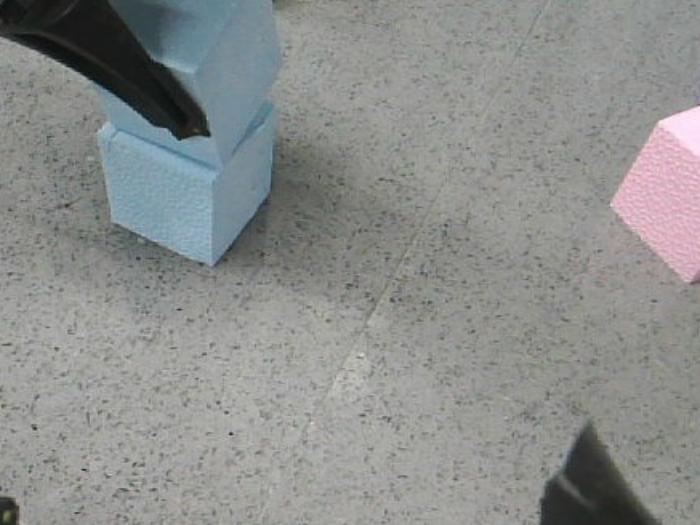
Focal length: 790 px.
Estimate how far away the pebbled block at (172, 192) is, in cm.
39.0
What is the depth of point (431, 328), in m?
0.377
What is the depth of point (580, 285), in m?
0.398
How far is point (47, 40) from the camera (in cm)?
27.6
